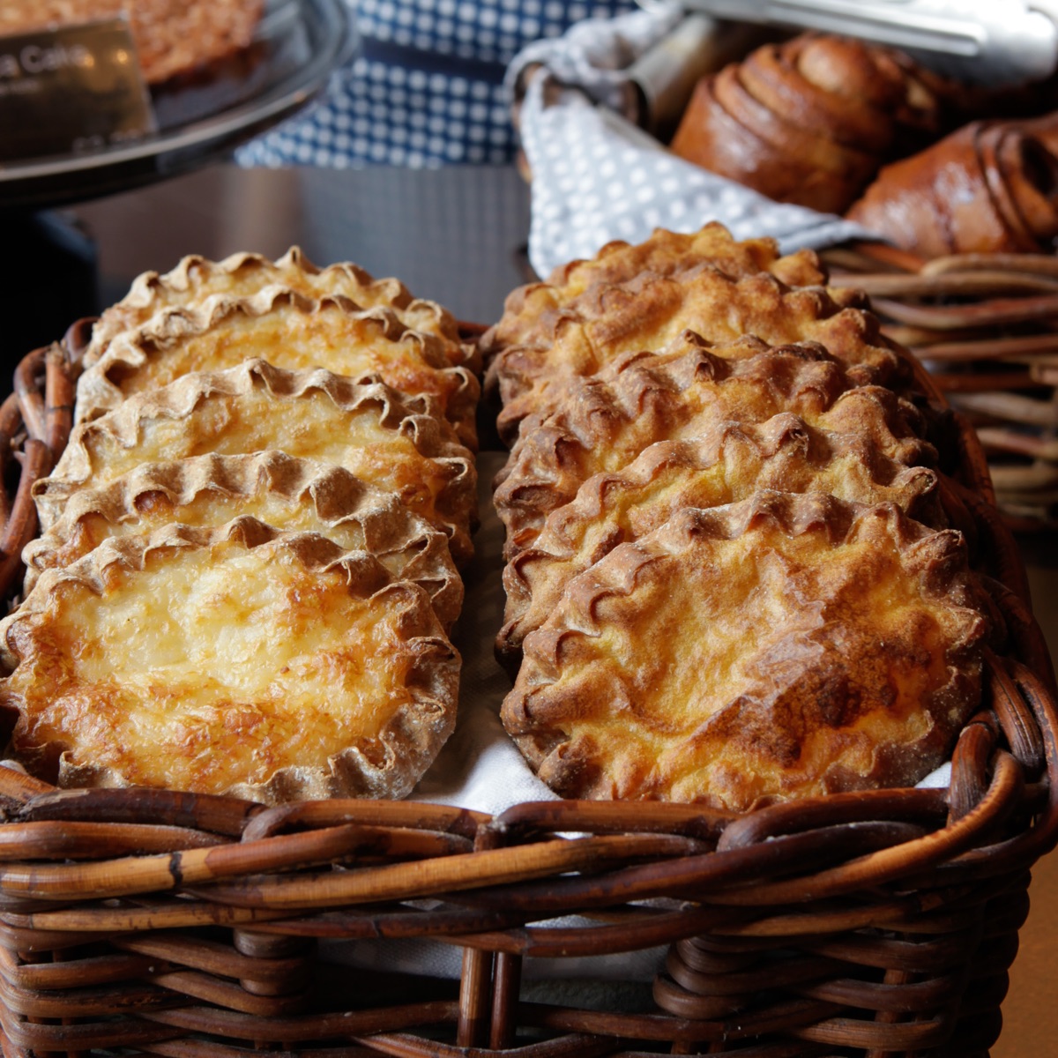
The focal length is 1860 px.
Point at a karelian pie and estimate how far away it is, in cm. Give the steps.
Location: (756, 656)
Opposite edges: (502, 711), (988, 609)
Size in the image = sqrt((988 - 502)^2 + (711 - 609)^2) = 497 px
Real size: about 11.5 cm
Depth = focal length * real size / size in the image = 1860 * 11.5 / 497 = 43.0 cm
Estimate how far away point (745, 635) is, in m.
0.432
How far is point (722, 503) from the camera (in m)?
0.456
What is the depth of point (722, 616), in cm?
43.4
